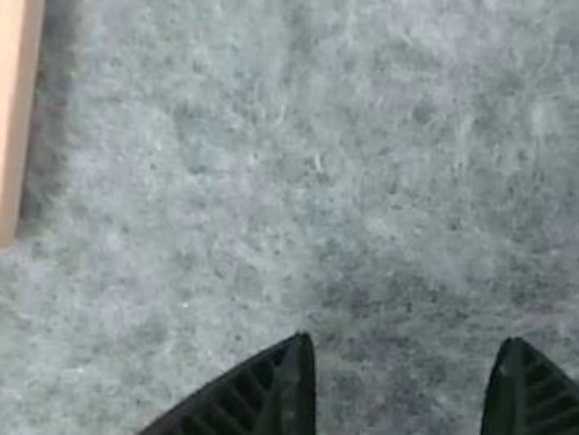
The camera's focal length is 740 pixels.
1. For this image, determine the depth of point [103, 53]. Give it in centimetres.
The camera is 13.5 centimetres from point [103, 53].
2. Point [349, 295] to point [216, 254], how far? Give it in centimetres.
Looks like 2.6 centimetres.
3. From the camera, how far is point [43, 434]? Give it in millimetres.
Approximately 137 millimetres.
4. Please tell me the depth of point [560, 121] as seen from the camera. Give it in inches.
Estimated at 5.4 inches.
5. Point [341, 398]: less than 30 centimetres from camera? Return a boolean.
True
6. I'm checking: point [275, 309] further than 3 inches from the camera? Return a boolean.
True
